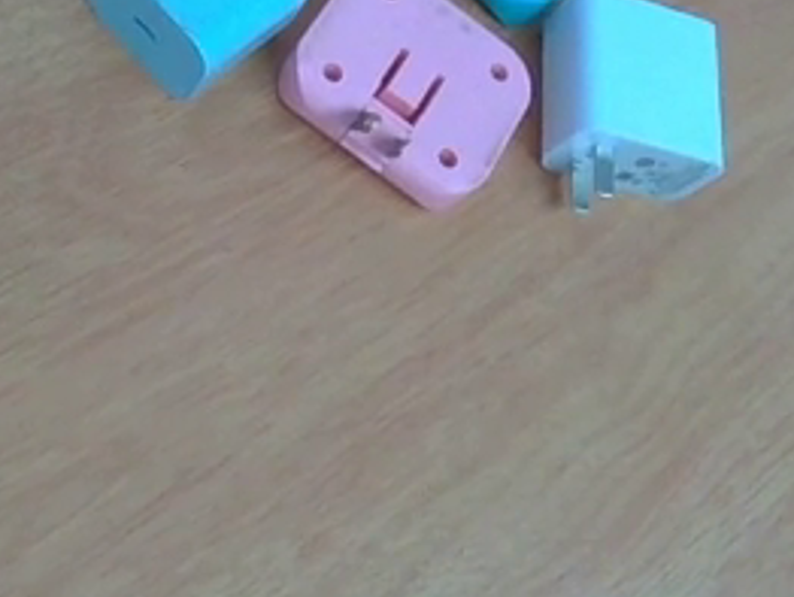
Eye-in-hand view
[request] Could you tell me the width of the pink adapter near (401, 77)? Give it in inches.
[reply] 2.5
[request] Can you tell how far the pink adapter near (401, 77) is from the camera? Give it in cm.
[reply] 33.4
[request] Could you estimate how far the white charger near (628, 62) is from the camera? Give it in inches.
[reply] 13.6
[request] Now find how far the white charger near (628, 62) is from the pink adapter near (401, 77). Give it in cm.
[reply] 7.0
